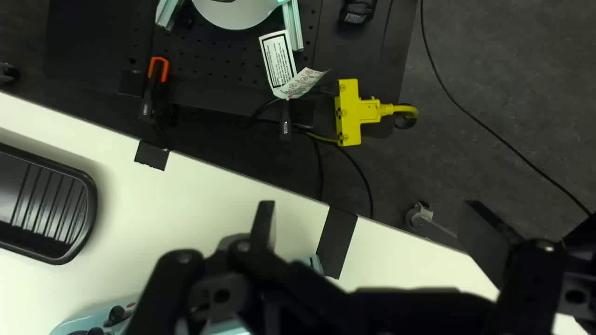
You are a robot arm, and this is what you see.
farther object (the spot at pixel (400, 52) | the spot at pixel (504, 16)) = The spot at pixel (504, 16).
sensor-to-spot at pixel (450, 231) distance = 143.6 centimetres.
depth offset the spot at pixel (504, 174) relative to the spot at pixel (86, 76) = 85.7 centimetres.
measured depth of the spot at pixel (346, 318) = 7.6 centimetres.
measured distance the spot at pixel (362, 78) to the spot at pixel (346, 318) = 53.3 centimetres.
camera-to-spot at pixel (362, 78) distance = 56.7 centimetres.
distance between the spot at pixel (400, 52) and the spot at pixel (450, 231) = 109.0 centimetres.
